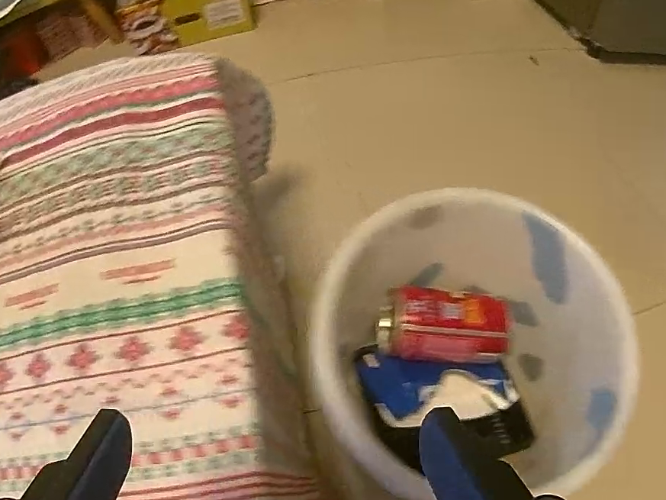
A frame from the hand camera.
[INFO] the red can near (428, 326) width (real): 4.8 centimeters
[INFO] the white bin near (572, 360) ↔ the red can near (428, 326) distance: 10.7 centimeters
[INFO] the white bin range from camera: 27.1 centimeters
